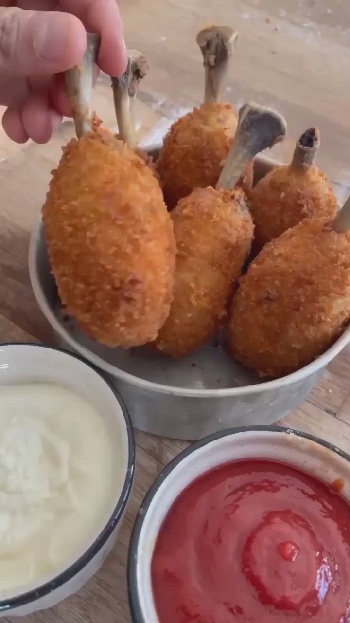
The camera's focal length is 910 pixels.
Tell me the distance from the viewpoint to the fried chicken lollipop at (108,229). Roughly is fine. 342 millimeters
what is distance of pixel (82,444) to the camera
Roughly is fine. 336 millimeters
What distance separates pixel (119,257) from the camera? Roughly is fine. 341 millimeters
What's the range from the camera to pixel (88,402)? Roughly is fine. 349 millimeters
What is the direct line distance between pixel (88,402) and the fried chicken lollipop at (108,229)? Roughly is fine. 66 millimeters
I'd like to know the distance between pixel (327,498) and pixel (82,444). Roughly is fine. 91 millimeters
